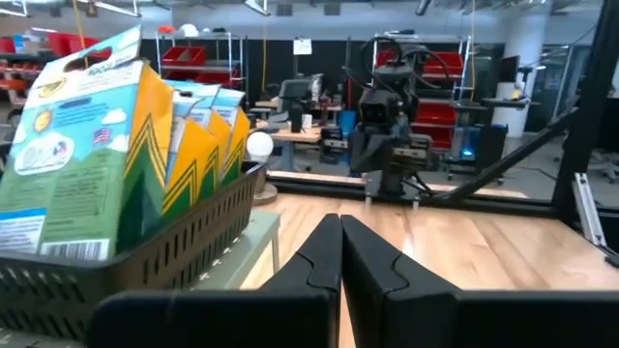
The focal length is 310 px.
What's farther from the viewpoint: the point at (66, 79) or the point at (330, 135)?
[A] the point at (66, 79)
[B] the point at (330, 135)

[B] the point at (330, 135)

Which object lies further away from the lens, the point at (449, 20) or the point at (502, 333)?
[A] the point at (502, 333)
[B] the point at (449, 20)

[B] the point at (449, 20)

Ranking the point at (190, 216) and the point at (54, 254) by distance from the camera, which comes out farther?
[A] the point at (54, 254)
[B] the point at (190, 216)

[B] the point at (190, 216)

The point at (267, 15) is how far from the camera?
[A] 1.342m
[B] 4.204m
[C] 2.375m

[B] 4.204m

